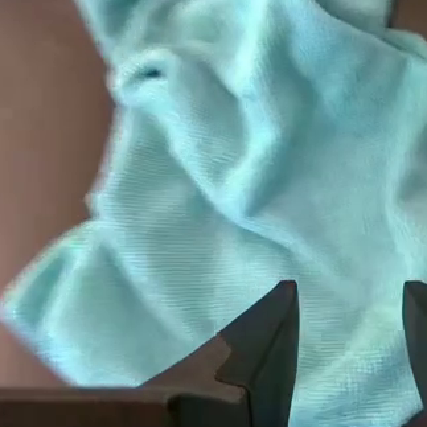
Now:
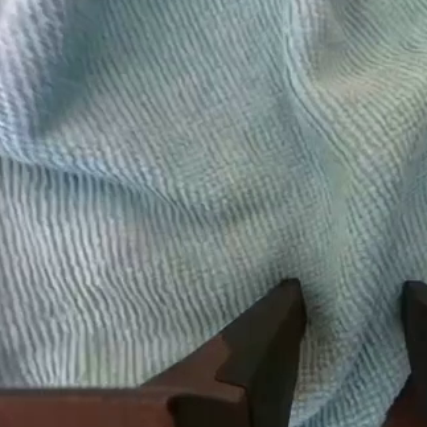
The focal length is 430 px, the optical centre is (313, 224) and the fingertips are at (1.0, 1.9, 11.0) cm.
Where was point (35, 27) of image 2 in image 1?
[260, 165]
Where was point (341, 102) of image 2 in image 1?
[414, 217]
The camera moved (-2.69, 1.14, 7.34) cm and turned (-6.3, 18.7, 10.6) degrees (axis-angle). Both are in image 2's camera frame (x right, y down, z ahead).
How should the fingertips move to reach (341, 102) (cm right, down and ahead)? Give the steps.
Same point in image 1: (414, 217)
Lens distortion: small
Without the rotation = (414, 217) rotated by (6.3, -18.7, -10.6) degrees = (265, 165)
Parallax in x = 265 - 341 = -76 px
Pixels from centre = 265 - 313 = -48 px
Depth = (focal length * move right - pixels from centre * move ahead) / parallax = (430 * (-2.69) - (-48) * 7.34) / (-76) = (-1156.7 - (-352.32)) / (-76) = -804.38 / (-76) = 10.6 cm
Right of the camera = (x - centre x) * depth / focal length = (341 - 313) * 10.6 / 430 = 0.7 cm
Down from the camera = (y - centre y) * depth / focal length = (102 - 224) * 10.6 / 430 = -3.0 cm
From the fingertips = (right, down, depth) - fingertips = (0.7, -3.0, 10.6) - (1.0, 1.9, 11.0) = (-0.3, -4.9, -0.4) cm
Is that point where the fingertips would close? no
